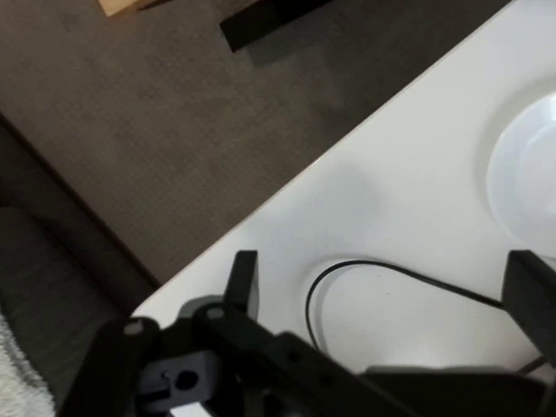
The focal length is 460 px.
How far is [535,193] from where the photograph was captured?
1.497ft

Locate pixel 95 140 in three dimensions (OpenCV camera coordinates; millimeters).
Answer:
(-555, -208, 1425)

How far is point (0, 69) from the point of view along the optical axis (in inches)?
55.46

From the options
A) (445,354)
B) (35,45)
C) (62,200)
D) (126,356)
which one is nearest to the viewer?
(126,356)

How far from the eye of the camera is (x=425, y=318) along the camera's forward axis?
51.6 cm

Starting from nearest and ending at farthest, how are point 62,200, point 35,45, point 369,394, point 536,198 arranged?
point 369,394
point 536,198
point 62,200
point 35,45

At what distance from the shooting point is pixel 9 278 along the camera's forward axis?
0.963 metres

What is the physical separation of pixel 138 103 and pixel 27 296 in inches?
25.81

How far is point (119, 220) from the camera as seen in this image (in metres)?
1.483

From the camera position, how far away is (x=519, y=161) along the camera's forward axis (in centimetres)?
45.2

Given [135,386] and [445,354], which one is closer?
[135,386]

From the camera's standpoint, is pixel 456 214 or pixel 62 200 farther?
pixel 62 200

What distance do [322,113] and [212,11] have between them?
416 millimetres

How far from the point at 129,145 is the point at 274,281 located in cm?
103.1

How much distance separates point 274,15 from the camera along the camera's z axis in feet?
3.883

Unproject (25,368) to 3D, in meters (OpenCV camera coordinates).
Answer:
(-0.504, 0.321, 0.933)

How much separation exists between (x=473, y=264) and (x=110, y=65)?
122.3cm

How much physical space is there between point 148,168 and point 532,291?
1.384 metres

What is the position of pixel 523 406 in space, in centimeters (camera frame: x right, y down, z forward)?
(4.6, 3.7, 8.4)

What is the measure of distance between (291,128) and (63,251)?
67.8 cm

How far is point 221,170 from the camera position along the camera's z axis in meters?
1.400

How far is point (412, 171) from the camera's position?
0.477m
